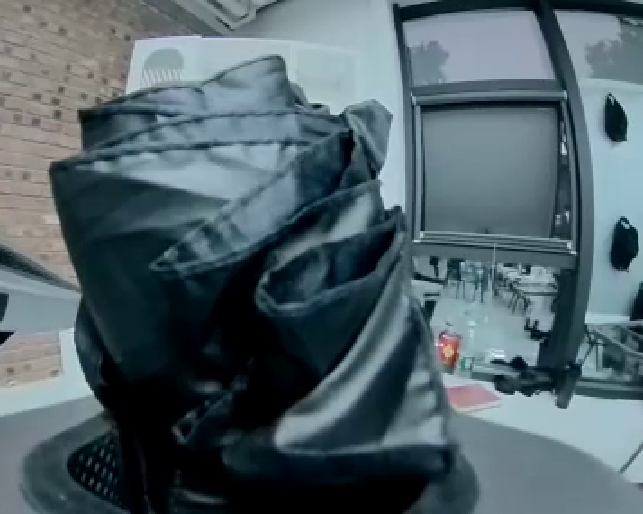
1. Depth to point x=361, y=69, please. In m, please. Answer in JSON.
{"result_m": 1.086}
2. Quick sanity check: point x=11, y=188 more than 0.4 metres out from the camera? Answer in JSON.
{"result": true}
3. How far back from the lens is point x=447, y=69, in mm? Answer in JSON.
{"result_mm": 1402}
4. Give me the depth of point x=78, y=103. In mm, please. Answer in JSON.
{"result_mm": 807}
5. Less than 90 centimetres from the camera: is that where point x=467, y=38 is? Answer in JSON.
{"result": false}
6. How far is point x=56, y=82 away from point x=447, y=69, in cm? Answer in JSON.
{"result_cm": 201.2}
